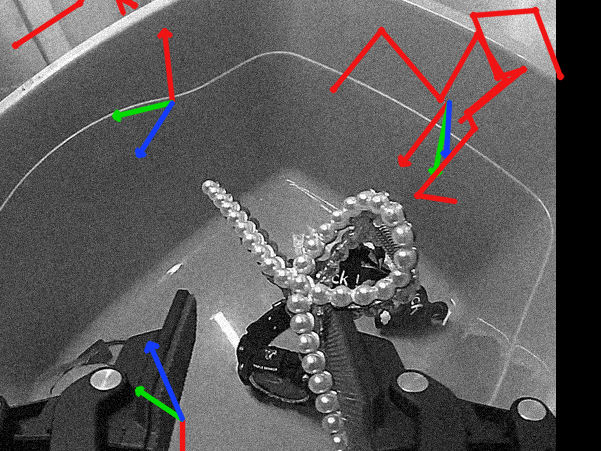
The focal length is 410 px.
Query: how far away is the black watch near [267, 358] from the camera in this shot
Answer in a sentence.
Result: It's 22.2 cm away.
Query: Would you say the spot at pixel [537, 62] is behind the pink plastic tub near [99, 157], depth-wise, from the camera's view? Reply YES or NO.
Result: NO
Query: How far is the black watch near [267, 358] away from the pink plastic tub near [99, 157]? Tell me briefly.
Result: 15.1 cm
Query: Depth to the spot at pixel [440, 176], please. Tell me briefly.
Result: Roughly 23.3 cm.
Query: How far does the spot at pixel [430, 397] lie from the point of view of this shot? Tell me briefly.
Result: Around 7.1 cm.
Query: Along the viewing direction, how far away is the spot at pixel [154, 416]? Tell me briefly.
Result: Maybe 7.2 cm.
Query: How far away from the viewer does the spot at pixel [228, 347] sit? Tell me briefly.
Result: Roughly 28.0 cm from the viewpoint.
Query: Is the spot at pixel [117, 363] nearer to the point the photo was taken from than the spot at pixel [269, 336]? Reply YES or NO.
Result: YES
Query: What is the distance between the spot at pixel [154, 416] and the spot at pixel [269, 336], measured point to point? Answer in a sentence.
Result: I'd say 16.9 cm.
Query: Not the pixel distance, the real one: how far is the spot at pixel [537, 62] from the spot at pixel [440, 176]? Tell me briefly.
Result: Around 9.9 cm.
